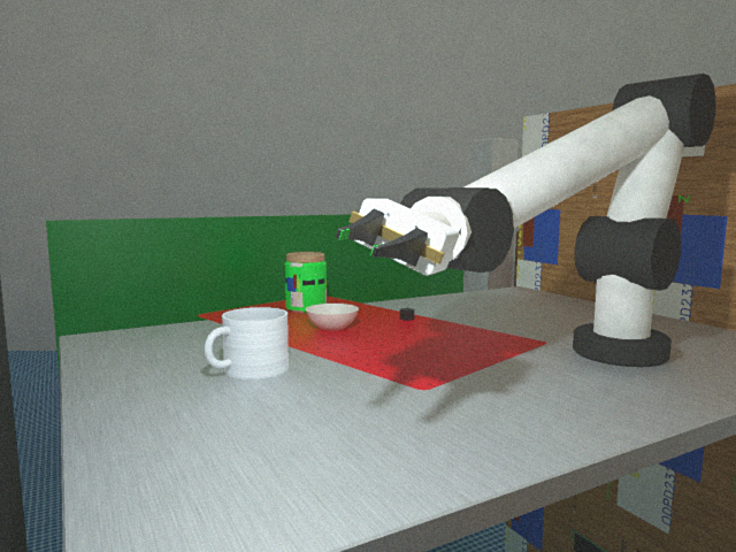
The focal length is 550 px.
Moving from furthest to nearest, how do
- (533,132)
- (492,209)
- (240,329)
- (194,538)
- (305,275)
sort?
1. (533,132)
2. (305,275)
3. (240,329)
4. (492,209)
5. (194,538)

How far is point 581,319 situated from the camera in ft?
3.661

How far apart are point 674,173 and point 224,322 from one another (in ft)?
2.293

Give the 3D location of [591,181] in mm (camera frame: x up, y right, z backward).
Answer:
(135, 319, -788)

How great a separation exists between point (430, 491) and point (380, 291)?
1.130 m

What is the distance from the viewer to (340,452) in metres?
0.544

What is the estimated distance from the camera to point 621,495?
4.148ft

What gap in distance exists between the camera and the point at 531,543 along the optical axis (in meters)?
1.530

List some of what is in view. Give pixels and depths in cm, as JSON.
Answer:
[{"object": "bowl", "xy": [331, 320], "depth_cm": 98.8}, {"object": "mug", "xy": [252, 343], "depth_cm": 74.8}, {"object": "jar", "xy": [305, 281], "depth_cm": 114.4}]

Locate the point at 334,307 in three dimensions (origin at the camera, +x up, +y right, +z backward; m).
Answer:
(-0.062, -0.066, -1.076)

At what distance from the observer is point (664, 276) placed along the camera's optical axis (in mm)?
812

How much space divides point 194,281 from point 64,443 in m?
0.796

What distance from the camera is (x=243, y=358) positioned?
0.752 metres

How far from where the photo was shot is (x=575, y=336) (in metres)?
0.876

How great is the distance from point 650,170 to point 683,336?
338mm

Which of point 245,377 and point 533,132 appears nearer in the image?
point 245,377

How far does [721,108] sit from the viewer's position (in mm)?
1016

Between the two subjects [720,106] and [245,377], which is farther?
[720,106]
